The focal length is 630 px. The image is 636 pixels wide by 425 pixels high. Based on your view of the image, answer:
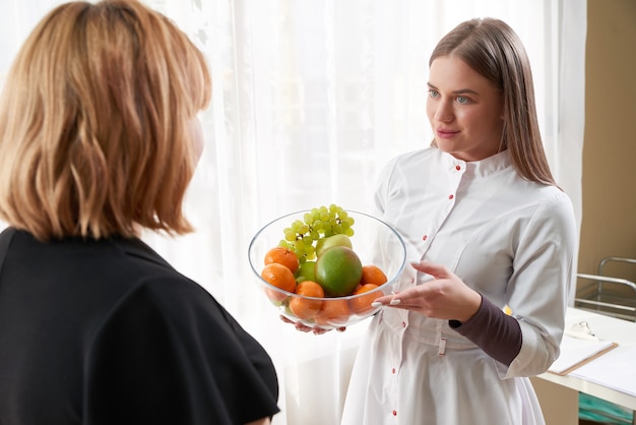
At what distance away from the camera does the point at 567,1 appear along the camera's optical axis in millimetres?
2916

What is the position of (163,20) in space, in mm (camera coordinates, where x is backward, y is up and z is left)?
(-794, 242, 196)

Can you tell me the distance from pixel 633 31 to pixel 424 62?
184 cm

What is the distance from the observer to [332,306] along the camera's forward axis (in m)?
1.14

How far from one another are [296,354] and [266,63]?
0.93m

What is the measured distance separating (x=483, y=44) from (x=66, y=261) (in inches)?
36.5

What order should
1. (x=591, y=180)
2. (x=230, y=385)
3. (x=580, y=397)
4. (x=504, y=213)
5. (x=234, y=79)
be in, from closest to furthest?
(x=230, y=385)
(x=504, y=213)
(x=234, y=79)
(x=580, y=397)
(x=591, y=180)

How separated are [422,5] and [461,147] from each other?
121 cm

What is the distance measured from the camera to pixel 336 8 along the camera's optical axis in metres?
2.05

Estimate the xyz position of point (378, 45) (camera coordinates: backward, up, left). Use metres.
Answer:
(-2.16, 0.58, -0.21)

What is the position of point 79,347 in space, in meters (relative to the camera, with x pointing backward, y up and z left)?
(-0.71, -0.15, 0.27)

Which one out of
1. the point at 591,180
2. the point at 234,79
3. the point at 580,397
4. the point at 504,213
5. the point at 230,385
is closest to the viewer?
the point at 230,385

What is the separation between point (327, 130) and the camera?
6.77 ft

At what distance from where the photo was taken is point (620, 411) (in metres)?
2.77

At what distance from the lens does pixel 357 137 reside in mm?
2195

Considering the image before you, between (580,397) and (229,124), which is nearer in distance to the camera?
(229,124)

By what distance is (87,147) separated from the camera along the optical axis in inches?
28.3

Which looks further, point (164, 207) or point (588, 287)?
point (588, 287)

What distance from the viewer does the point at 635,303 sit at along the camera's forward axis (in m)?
3.38

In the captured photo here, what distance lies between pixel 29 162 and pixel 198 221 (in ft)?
3.45

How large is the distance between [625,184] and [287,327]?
2.57m

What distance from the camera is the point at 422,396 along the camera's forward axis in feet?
4.50

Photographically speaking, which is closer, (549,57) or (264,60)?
(264,60)
